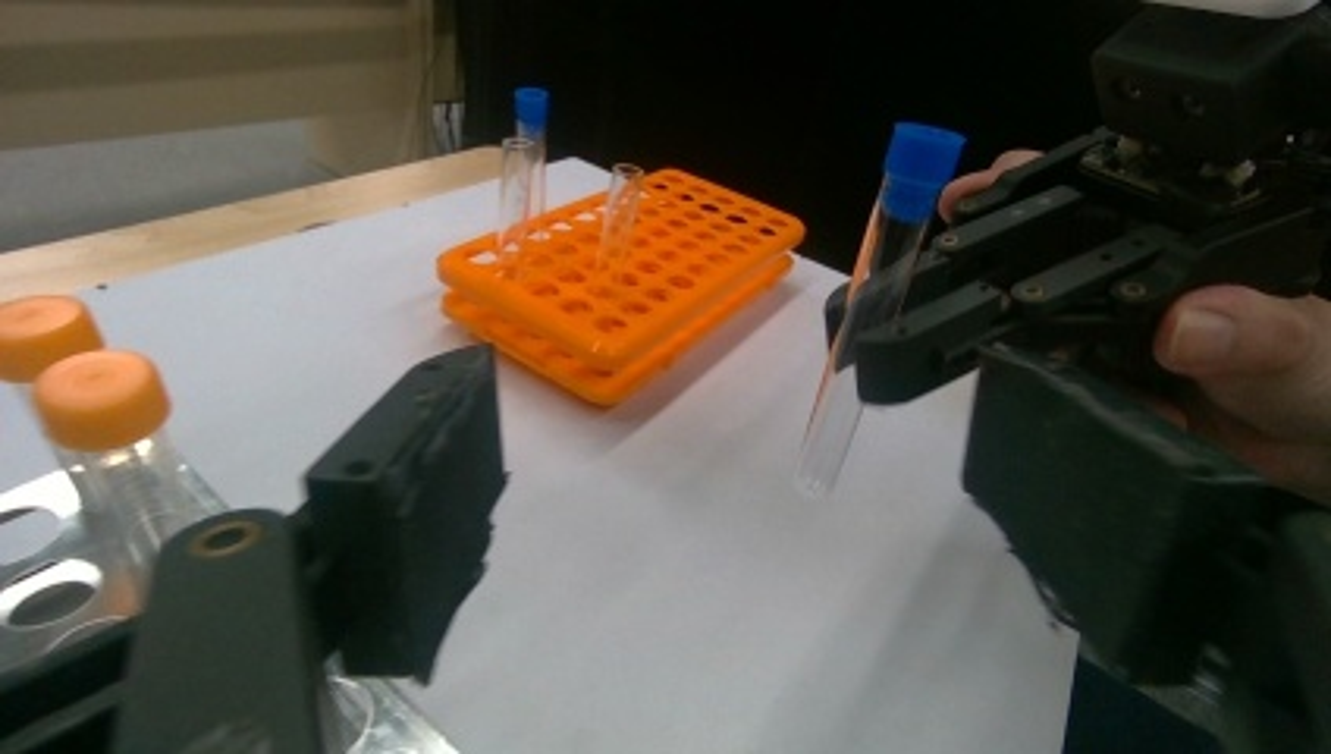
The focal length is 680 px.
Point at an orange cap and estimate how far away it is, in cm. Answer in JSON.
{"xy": [98, 391], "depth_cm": 13.7}
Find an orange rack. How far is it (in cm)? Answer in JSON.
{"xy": [594, 334], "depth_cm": 32.9}
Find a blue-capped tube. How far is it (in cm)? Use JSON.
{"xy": [927, 149], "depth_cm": 15.5}
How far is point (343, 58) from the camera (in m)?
1.563
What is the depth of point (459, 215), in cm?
51.4
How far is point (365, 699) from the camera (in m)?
0.220
